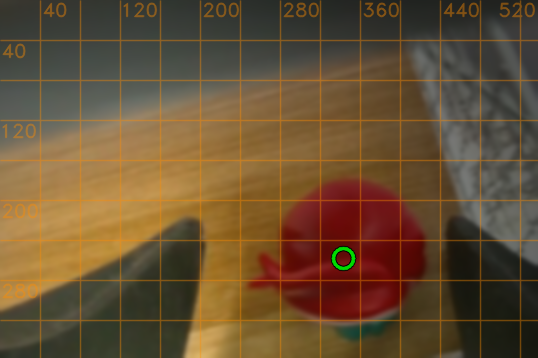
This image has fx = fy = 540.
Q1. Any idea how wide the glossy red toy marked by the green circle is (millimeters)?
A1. ~34 mm

